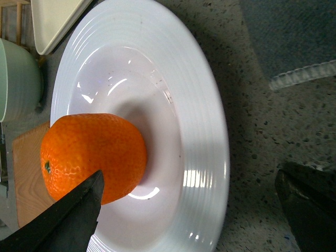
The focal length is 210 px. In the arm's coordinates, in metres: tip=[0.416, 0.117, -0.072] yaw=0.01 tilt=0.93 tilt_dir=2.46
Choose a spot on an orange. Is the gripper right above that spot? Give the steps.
Orange: pixel (94, 157)
Where the gripper would land: (195, 173)
Error right in the picture ≈ -0.055 m
Error up in the picture ≈ 0.005 m
Picture right, in the arm's axes = (cos(yaw), sin(yaw)) = (cos(0.01), sin(0.01)) = (1.000, 0.010)
Picture up, in the arm's axes = (-sin(yaw), cos(yaw)) = (-0.010, 1.000)
Move = error right * picture right + error up * picture up = -0.055 * (1.000, 0.010) + 0.005 * (-0.010, 1.000) = (-0.055, 0.004) m
Goal = tip + move = (0.416, 0.117) + (-0.055, 0.004) = (0.361, 0.121) m
Distance to move = sqrt((-0.055)^2 + 0.004^2) = 0.055 m
Lined up (within 0.02 m)? 0.055 >= 0.02, so no
